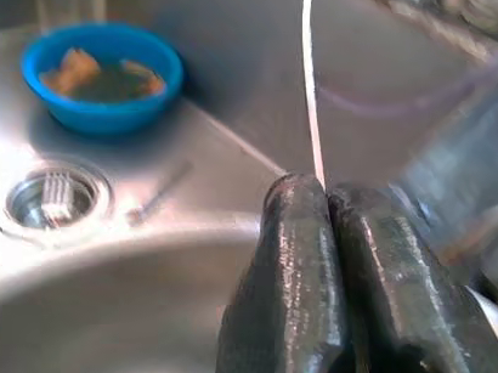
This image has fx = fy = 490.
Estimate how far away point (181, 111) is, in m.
0.59
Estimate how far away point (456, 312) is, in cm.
6.1
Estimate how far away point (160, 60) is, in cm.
57.7
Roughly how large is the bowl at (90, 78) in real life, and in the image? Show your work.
Real span ~ 16.3 cm
Edge pixels: (24, 78), (182, 78)
Span in pixels = 182 - 24 = 158 px
